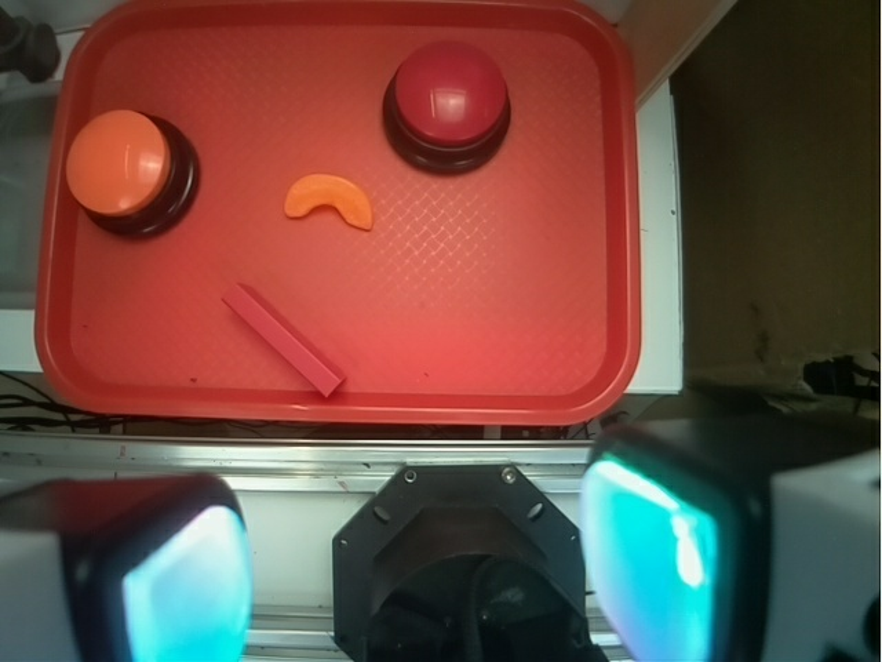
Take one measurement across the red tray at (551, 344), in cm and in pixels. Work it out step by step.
True size ~ 41.8 cm
Edges: (44, 213), (637, 213)
Size in pixels = 637 - 44 = 593 px
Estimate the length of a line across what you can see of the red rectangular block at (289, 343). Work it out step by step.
True size ~ 9.5 cm
Edges: (232, 289), (336, 387)
Size in pixels = sqrt((336 - 232)**2 + (387 - 289)**2) = 143 px
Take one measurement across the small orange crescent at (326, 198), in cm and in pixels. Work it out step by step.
True size ~ 6.0 cm
Edges: (287, 192), (371, 206)
Size in pixels = sqrt((371 - 287)**2 + (206 - 192)**2) = 85 px
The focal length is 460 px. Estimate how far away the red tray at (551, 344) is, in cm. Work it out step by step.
Depth = focal length * true size / size in pixels = 460 * 41.8 / 593 = 32.4 cm
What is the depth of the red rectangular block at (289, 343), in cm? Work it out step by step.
Depth = focal length * true size / size in pixels = 460 * 9.5 / 143 = 30.6 cm
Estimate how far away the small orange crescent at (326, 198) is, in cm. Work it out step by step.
Depth = focal length * true size / size in pixels = 460 * 6.0 / 85 = 32.5 cm
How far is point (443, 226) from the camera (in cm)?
32.0
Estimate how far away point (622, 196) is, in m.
0.315
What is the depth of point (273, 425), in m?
0.308
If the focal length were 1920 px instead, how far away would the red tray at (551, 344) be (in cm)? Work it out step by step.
Depth = focal length * true size / size in pixels = 1920 * 41.8 / 593 = 135.3 cm
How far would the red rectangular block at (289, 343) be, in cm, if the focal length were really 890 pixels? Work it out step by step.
Depth = focal length * true size / size in pixels = 890 * 9.5 / 143 = 59.1 cm
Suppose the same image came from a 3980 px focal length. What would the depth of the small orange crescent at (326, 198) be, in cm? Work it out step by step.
Depth = focal length * true size / size in pixels = 3980 * 6.0 / 85 = 280.9 cm
